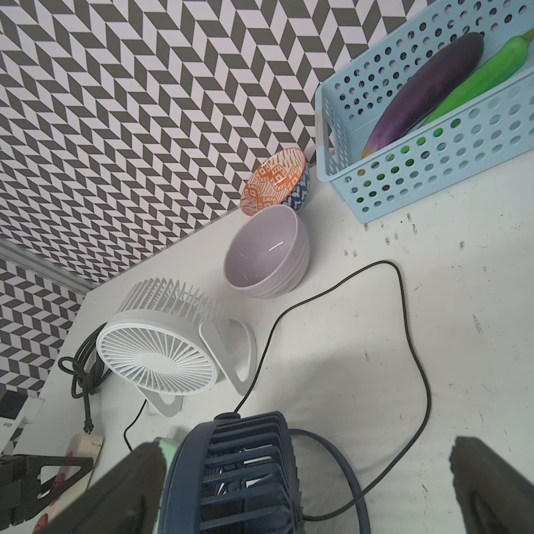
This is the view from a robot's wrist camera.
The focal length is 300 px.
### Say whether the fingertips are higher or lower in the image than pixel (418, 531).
higher

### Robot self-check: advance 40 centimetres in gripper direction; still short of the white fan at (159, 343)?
no

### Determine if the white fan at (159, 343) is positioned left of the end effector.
yes

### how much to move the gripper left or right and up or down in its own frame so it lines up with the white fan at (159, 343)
left 13.0 centimetres; down 10.0 centimetres

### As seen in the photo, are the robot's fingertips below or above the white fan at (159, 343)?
below

